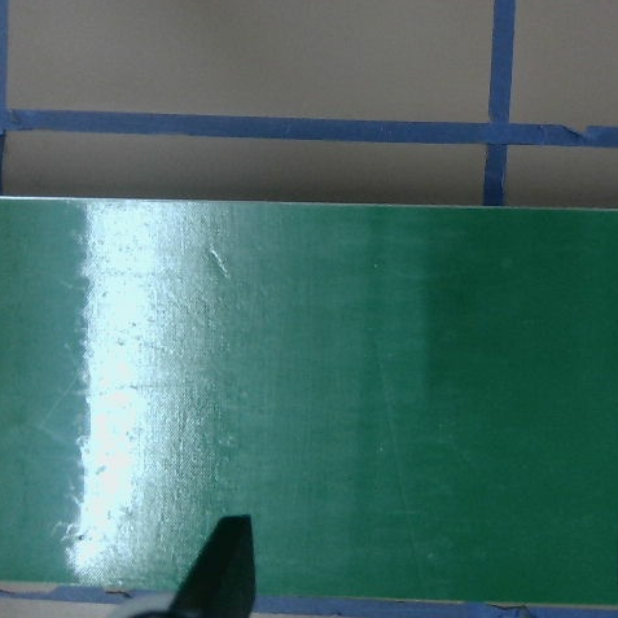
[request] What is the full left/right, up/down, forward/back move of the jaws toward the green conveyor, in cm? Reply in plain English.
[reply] 0.6 centimeters to the right, 1.7 centimeters up and 7.1 centimeters forward to get there.
